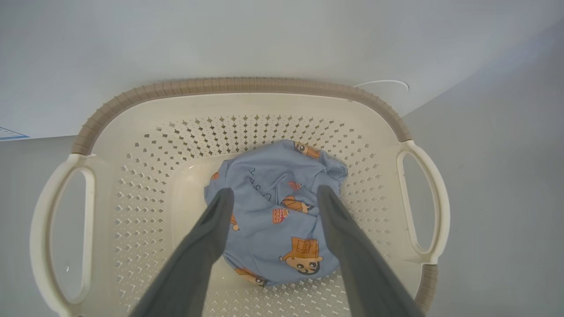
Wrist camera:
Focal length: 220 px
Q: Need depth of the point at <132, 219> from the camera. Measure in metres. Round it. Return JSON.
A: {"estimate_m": 0.22}
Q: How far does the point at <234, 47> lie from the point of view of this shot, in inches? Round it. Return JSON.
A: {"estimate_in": 6}
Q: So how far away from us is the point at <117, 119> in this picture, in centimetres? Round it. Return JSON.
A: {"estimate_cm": 18}
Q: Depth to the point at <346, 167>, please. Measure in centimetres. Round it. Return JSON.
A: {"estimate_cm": 29}
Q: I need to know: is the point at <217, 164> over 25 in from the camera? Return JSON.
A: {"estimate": false}
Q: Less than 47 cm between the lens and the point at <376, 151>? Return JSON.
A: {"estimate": true}
